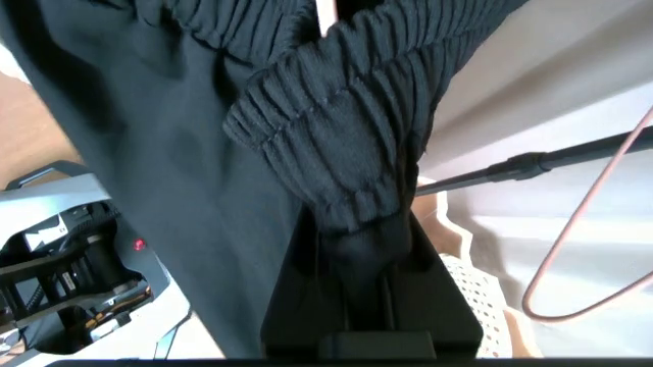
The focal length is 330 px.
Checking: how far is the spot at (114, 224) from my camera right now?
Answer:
~85.0 cm
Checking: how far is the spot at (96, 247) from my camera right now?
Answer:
~82.7 cm
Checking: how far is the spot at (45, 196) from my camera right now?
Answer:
~80.4 cm
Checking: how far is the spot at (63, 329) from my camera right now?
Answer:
~79.4 cm
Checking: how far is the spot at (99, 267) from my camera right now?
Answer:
~81.5 cm
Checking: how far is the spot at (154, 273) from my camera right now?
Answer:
~84.5 cm
